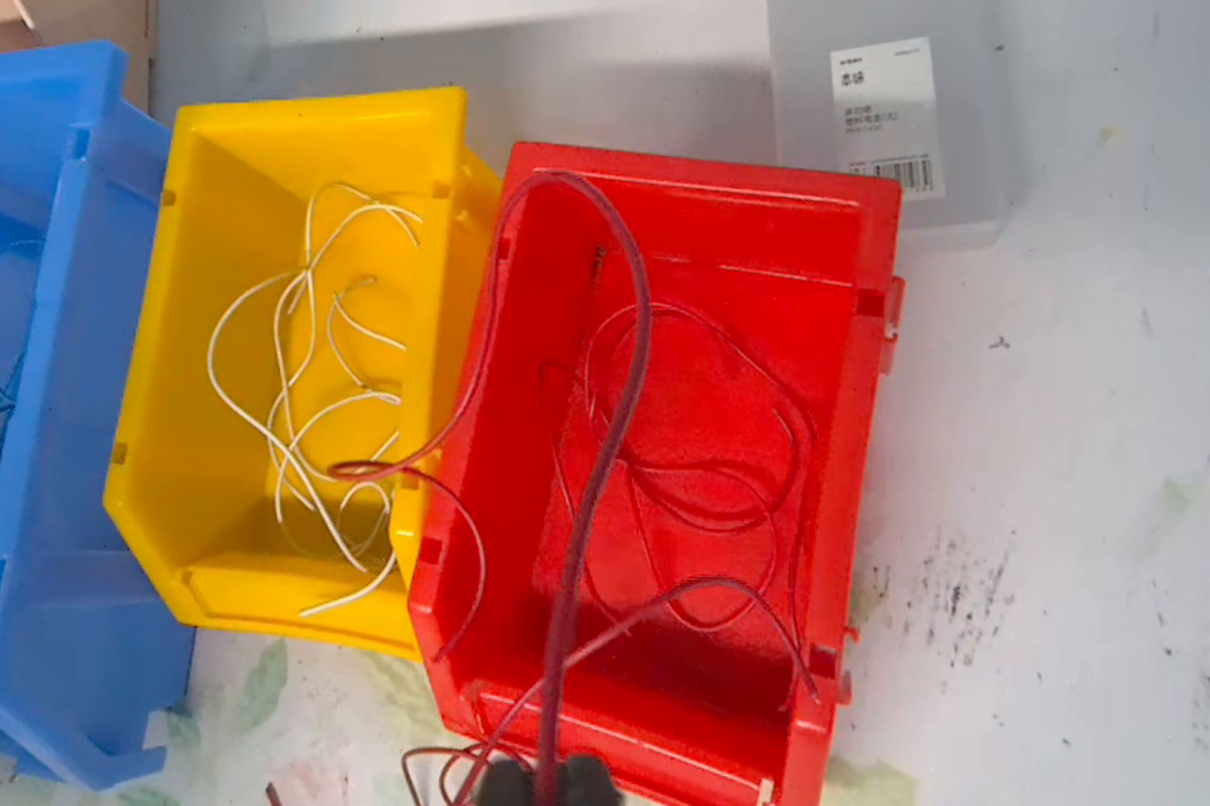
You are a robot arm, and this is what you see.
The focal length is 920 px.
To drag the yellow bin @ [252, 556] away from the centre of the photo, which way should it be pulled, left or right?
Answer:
Left.
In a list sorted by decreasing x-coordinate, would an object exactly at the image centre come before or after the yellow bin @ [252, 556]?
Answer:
Before.
